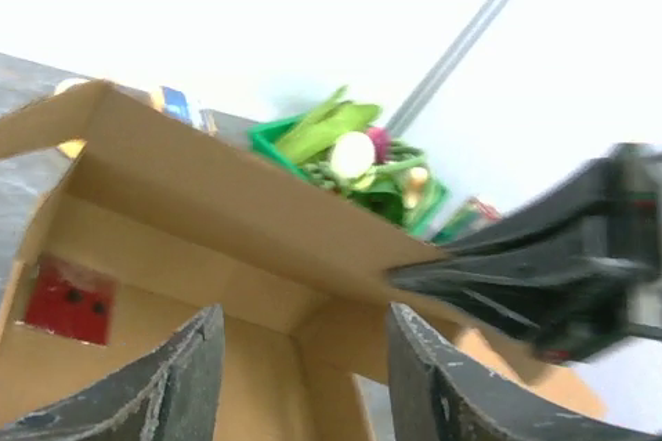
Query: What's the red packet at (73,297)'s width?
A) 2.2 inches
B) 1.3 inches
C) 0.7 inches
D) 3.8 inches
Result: A) 2.2 inches
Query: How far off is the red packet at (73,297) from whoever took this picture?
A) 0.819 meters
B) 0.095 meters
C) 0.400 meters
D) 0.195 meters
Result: C) 0.400 meters
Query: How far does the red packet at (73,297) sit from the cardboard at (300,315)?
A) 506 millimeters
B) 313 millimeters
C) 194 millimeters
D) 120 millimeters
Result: C) 194 millimeters
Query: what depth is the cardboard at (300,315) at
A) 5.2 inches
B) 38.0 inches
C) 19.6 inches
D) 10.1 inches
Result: C) 19.6 inches
